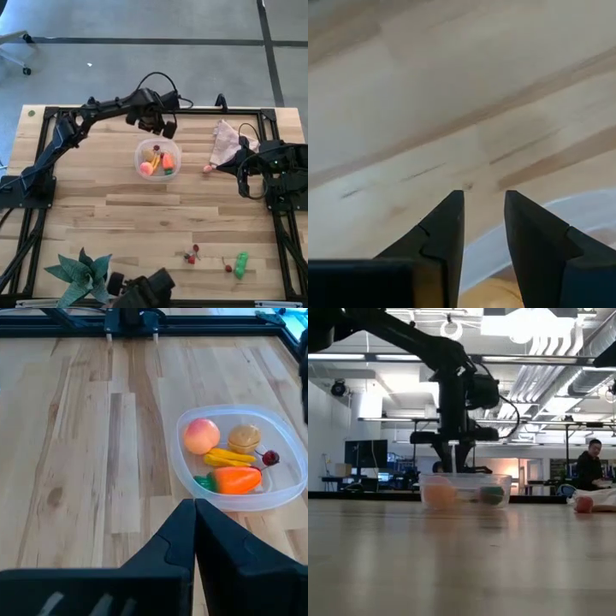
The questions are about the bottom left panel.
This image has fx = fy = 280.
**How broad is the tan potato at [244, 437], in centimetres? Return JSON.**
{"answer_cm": 4.5}

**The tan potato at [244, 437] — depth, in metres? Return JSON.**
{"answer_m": 0.401}

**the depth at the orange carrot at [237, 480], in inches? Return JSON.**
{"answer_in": 14.3}

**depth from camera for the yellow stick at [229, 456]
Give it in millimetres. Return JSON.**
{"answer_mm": 395}

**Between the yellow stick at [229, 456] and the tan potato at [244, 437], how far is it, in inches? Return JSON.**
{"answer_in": 1.4}

